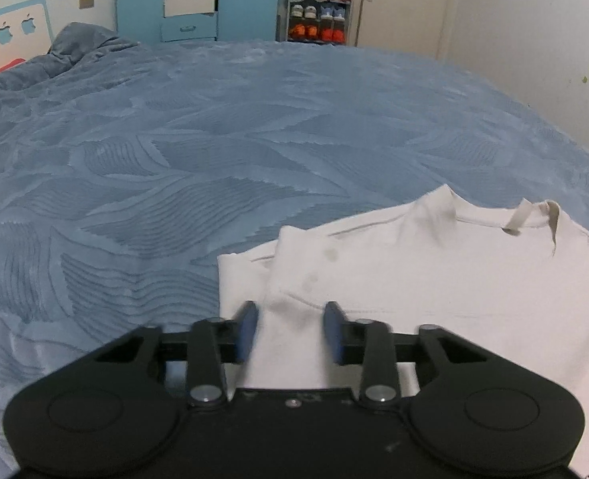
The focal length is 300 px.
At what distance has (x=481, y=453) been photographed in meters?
0.038

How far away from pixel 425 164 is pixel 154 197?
0.274m

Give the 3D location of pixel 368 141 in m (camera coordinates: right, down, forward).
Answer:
(0.085, -0.114, 0.331)

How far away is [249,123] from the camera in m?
0.355

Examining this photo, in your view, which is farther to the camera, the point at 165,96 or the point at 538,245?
the point at 165,96

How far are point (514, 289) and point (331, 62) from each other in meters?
0.679

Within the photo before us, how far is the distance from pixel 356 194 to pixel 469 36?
93.46 inches

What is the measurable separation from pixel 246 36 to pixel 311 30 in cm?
54.4

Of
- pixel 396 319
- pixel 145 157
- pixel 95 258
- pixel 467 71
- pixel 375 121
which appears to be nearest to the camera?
pixel 396 319

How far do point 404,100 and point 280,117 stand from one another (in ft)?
0.799

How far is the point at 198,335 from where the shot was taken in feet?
0.295

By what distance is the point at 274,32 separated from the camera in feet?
5.154

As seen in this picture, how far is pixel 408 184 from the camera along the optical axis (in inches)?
10.62

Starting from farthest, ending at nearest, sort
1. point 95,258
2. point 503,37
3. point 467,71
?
1. point 503,37
2. point 467,71
3. point 95,258

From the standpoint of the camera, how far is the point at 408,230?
0.679 ft

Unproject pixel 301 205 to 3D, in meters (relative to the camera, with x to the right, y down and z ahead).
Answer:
(0.006, -0.027, 0.238)

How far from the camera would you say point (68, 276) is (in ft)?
0.552

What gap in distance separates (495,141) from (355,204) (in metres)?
0.323

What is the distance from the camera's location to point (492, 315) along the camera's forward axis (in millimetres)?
153

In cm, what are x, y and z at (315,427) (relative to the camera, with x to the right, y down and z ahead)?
(0.4, 3.8, 5.3)

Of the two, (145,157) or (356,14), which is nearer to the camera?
(145,157)

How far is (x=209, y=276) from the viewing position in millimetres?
183

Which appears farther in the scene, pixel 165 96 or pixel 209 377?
pixel 165 96
